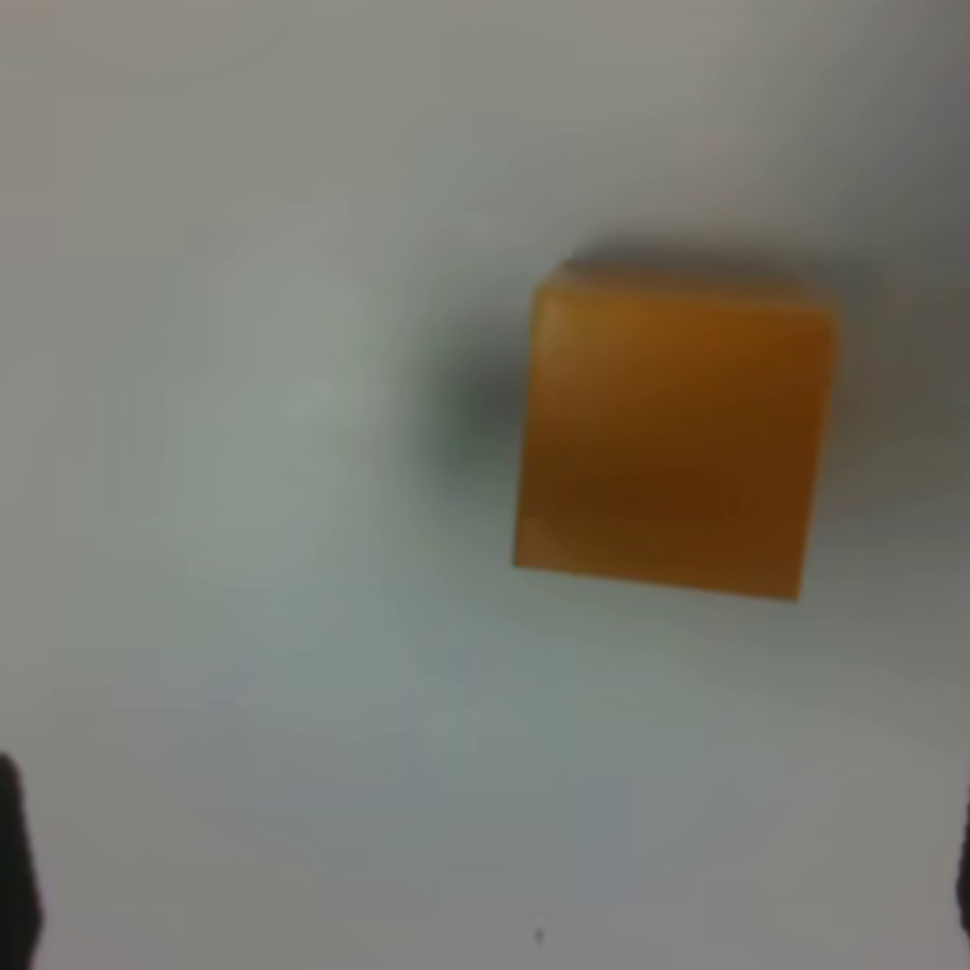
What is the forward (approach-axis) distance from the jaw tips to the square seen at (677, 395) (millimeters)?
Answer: Roughly 59 millimeters
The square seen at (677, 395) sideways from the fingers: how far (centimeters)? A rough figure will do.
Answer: 3 centimeters right
